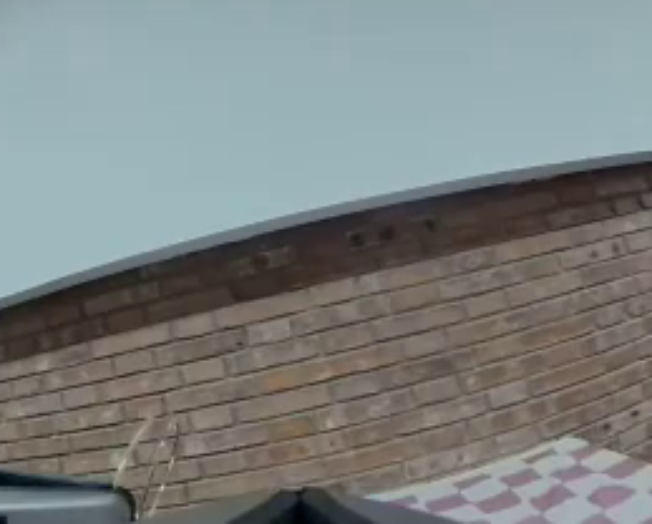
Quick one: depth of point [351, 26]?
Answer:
92.4cm.
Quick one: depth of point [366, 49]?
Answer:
90.8cm.
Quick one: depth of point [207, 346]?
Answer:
89.1cm.
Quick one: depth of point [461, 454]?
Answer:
82.8cm.
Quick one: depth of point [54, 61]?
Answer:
92.0cm.
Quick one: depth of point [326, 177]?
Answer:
83.6cm.
